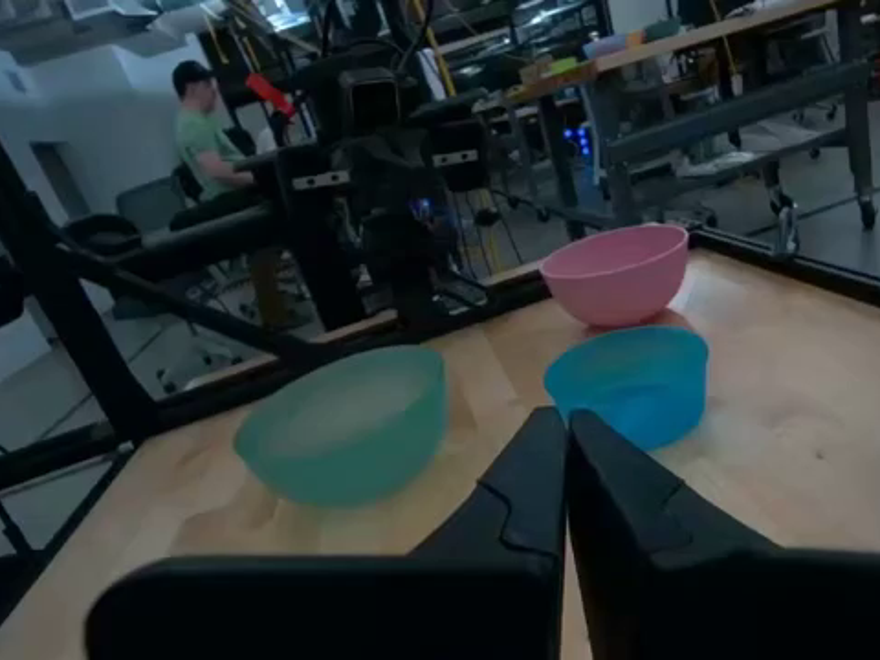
### Which way, left or right, is the wrong direction to pan the camera to centre the green bowl at [303, 457]?
right

### Hooking the green bowl at [303, 457] and towing it leftward across the picture would take it which way, away from the centre or toward the centre?
away from the centre

